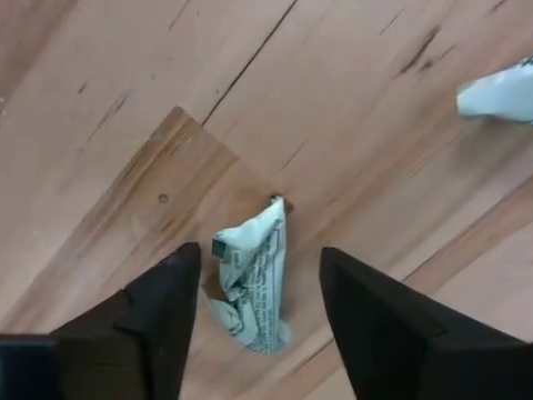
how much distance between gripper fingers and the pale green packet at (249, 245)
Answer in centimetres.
Approx. 2.2 centimetres.
